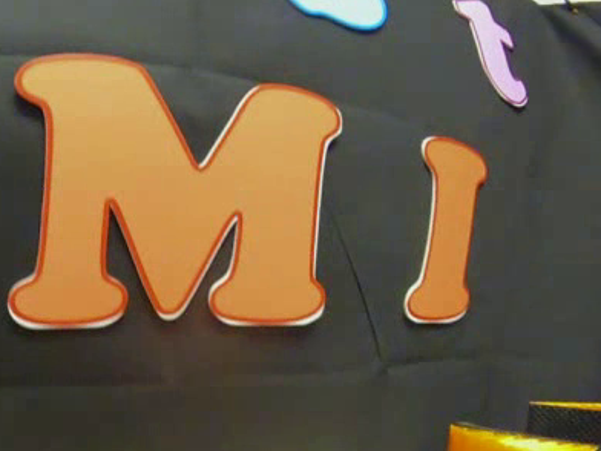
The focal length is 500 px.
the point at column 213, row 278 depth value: 54.9cm
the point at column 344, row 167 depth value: 66.5cm
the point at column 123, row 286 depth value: 49.3cm
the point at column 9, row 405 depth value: 43.2cm
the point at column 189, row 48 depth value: 54.9cm
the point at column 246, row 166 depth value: 57.1cm
